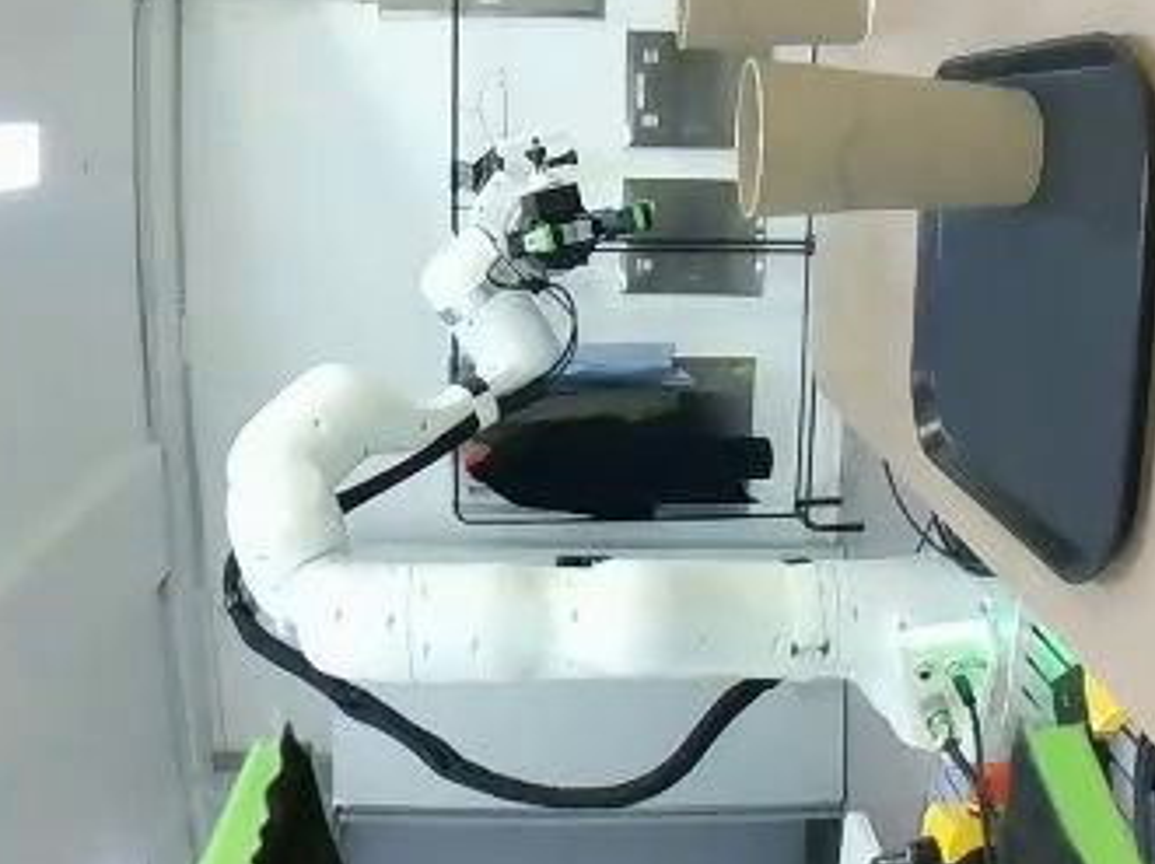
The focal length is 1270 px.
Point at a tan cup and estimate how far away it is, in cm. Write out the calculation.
Pixel: (831, 141)
Edge pixels: (889, 75), (889, 208)
Apparent span = 208 - 75 = 133 px
Real span ≈ 7.0 cm
Depth = focal length * real span / apparent span = 1270 * 7.0 / 133 = 66.8 cm
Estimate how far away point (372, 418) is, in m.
1.275
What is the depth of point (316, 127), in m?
4.282
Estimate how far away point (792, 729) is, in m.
4.675
